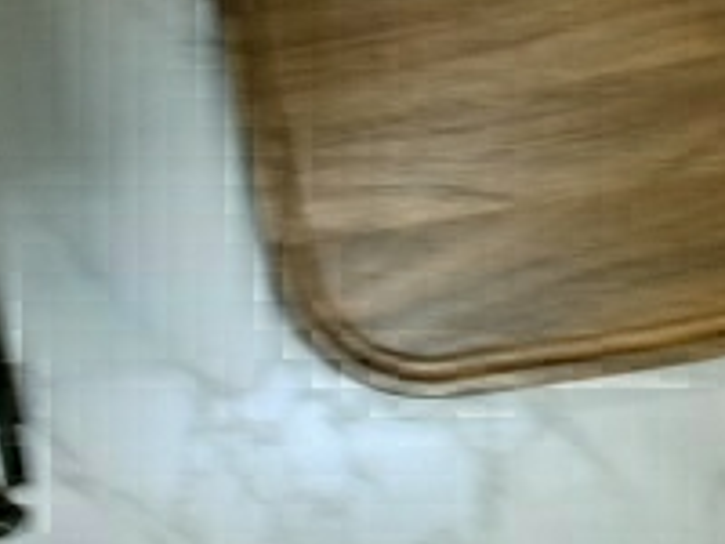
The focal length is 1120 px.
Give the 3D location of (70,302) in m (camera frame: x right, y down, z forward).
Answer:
(-0.109, 0.012, 0.410)

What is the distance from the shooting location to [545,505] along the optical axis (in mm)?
424

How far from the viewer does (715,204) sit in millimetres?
418

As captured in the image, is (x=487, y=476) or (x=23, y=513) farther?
(x=487, y=476)

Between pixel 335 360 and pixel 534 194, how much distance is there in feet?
0.31

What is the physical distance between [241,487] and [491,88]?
0.566 ft

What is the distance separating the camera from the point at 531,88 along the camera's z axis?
1.356 feet

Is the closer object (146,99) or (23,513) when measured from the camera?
(23,513)

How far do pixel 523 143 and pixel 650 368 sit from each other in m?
0.09

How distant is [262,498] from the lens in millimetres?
413

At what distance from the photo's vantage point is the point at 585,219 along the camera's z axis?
1.356 ft

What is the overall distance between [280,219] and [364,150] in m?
0.04

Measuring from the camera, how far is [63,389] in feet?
1.34

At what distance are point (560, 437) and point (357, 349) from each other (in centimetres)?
8.4

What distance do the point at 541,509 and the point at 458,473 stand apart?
33mm

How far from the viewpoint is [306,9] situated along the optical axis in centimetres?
40.8

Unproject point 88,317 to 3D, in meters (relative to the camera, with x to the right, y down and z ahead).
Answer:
(-0.102, 0.017, 0.410)

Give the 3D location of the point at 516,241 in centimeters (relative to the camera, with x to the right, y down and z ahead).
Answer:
(5.5, -1.1, 41.1)

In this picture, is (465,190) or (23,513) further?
(465,190)

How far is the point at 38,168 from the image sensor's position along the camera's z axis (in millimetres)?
411

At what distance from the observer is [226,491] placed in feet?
1.35
